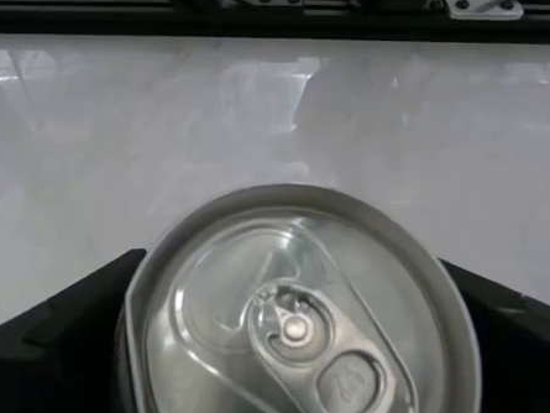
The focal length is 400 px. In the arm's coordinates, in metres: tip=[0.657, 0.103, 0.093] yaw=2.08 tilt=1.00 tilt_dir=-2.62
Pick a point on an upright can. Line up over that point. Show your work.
Upright can: at (297, 323)
Where the gripper would land: (269, 274)
Gap right in the picture ≈ 0.002 m
Gap up in the picture ≈ -0.025 m
Picture right, in the arm's axes = (cos(yaw), sin(yaw)) = (cos(2.08), sin(2.08)) = (-0.487, 0.873)
Picture up, in the arm's axes = (-sin(yaw), cos(yaw)) = (-0.873, -0.487)
Move = gap right × picture right + gap up × picture up = 0.002 × (-0.487, 0.873) + (-0.025) × (-0.873, -0.487) = (0.021, 0.014) m
New position = tip + move = (0.657, 0.103) + (0.021, 0.014) = (0.678, 0.117) m
Length of the move = √(0.021² + 0.014²) = 0.025 m
Lined up before the move (within 0.02 m)? 0.025 ≥ 0.02, so no
